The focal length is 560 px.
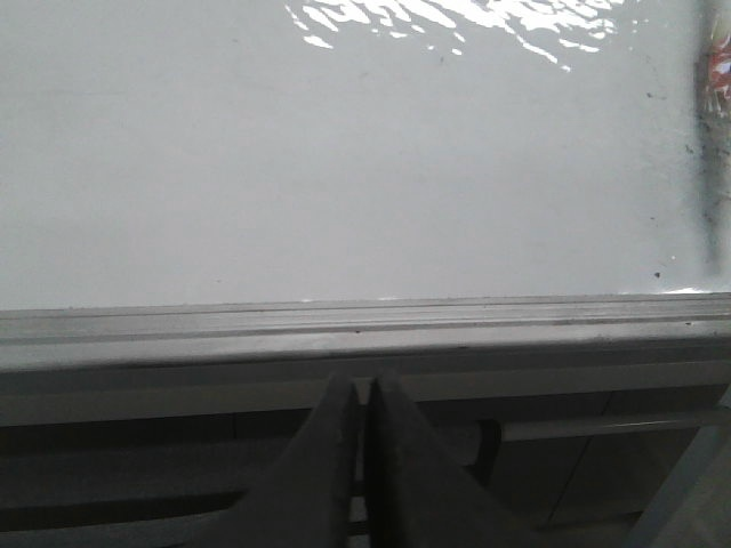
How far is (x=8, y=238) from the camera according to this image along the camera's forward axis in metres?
0.190

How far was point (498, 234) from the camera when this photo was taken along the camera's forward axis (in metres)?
0.219

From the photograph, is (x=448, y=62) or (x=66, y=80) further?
(x=448, y=62)

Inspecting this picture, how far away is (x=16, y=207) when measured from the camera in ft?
0.629

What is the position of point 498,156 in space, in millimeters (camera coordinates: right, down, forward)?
(52, -37, 222)

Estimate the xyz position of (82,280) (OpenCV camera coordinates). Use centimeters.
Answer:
(-9.6, 1.0, 19.3)

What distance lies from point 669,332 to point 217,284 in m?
0.174

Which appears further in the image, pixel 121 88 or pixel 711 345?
pixel 711 345

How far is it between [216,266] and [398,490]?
14.0cm

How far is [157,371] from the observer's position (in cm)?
18.6

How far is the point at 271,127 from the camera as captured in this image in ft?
0.682

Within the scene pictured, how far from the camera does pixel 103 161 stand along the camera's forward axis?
0.647 ft

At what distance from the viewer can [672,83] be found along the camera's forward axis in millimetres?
237

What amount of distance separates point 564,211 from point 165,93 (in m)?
0.158

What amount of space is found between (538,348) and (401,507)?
0.499 ft

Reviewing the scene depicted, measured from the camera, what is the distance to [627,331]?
0.219 meters

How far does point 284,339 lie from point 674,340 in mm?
150

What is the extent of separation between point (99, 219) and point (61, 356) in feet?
0.154

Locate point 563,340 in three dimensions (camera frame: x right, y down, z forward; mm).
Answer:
(75, 34, 214)

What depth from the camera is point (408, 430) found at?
0.089 meters
